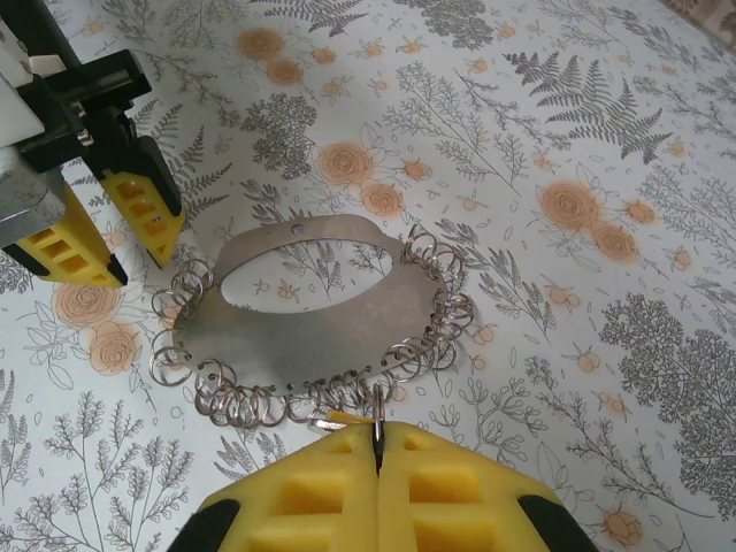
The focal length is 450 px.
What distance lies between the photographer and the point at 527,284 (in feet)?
1.010

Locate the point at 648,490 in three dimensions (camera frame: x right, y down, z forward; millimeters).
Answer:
(160, 125, 257)

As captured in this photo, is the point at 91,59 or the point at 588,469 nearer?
the point at 588,469

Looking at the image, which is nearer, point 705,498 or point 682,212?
point 705,498

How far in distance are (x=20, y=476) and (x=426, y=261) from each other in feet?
0.862

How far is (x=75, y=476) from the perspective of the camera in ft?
0.780

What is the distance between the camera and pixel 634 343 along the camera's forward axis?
29.6 cm

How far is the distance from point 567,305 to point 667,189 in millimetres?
145

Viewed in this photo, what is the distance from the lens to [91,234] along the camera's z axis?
233 millimetres

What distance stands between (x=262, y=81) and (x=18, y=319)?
0.804 ft

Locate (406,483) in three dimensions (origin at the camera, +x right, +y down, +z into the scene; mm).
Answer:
(5, 31, 68)

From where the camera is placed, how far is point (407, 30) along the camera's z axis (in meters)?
0.409

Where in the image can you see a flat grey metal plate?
(332,311)

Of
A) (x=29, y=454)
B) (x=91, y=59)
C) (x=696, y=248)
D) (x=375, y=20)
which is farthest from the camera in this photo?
(x=375, y=20)

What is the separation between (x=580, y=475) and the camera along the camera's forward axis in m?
0.258

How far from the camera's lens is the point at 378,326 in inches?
11.29

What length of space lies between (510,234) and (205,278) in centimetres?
21.3

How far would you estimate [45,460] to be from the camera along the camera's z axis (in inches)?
9.44
